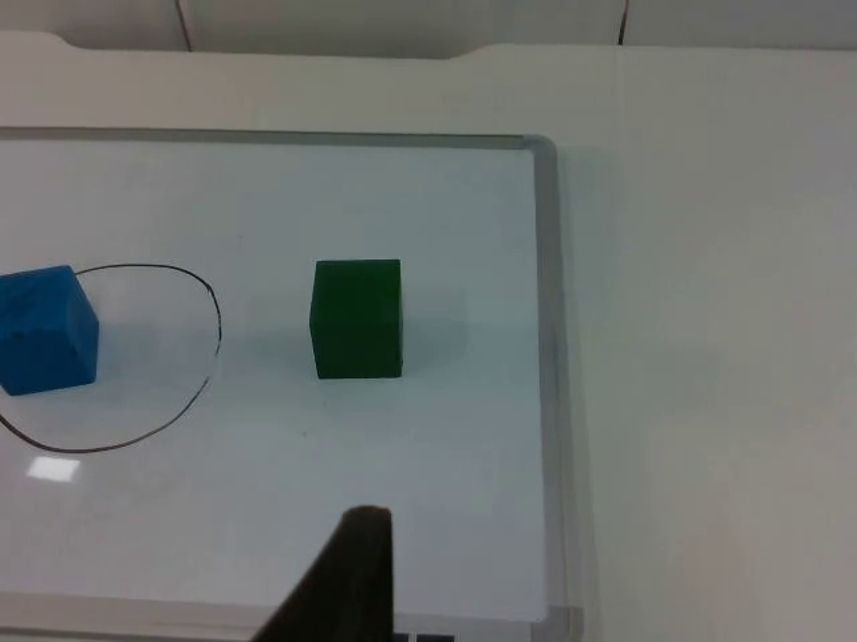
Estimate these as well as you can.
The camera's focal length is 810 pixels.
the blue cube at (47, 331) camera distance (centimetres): 44
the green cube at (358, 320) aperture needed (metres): 0.05
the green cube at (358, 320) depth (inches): 17
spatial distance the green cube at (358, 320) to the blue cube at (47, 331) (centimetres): 16
